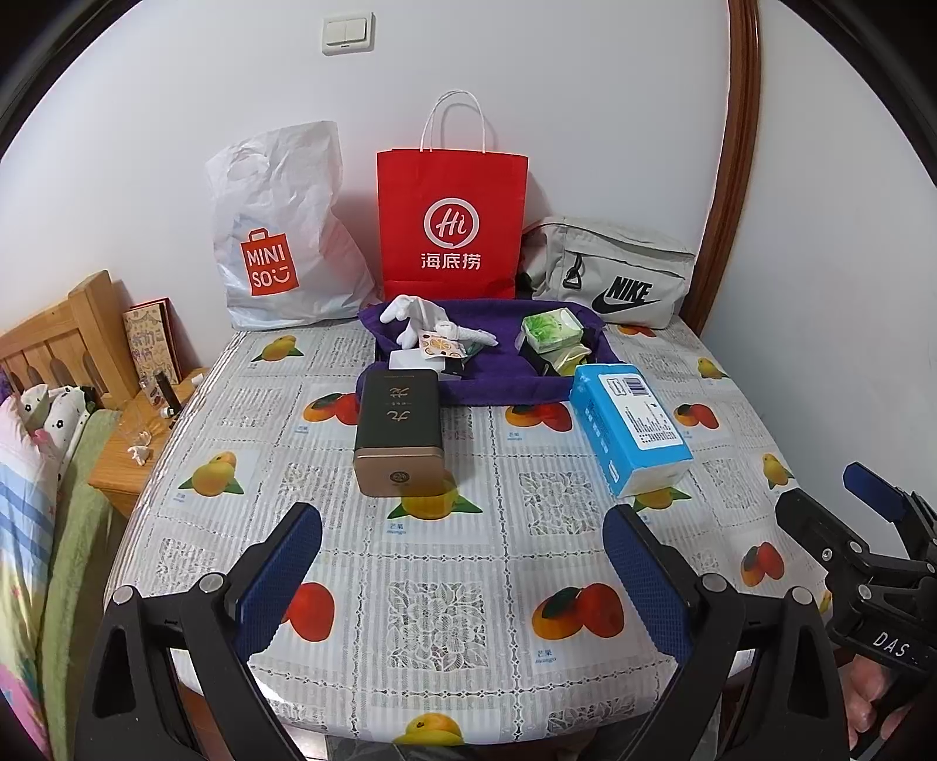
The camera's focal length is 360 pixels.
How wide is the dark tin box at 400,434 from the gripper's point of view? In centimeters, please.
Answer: 7.7 centimeters
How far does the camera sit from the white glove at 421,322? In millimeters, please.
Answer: 493 millimeters
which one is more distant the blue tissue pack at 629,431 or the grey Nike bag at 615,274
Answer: the grey Nike bag
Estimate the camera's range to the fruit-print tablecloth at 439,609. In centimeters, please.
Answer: 26.1 centimeters
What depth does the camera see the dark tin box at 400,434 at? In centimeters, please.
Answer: 31.6 centimeters
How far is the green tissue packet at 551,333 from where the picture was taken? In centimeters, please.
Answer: 47.8 centimeters
